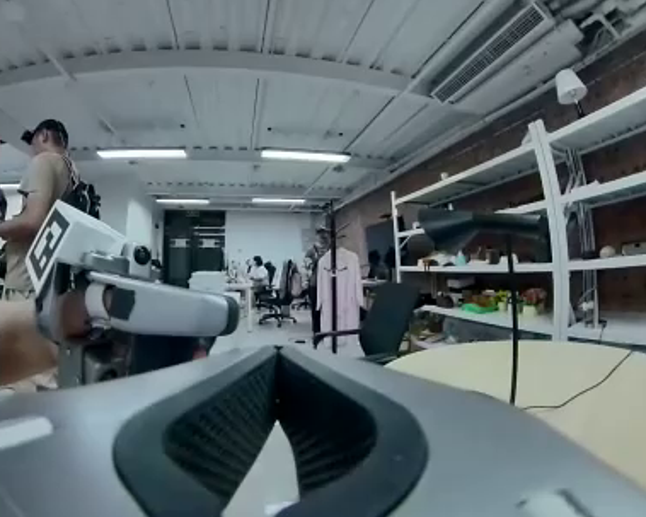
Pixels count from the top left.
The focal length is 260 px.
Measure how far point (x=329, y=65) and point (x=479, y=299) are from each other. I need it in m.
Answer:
2.614
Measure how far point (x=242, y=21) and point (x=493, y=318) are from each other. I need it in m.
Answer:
3.009
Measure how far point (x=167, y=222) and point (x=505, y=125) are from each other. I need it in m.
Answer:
5.569
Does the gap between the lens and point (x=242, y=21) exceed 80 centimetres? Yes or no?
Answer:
Yes.
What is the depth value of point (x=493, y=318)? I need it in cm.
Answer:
196.1
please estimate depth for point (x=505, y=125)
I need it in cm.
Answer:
220.3
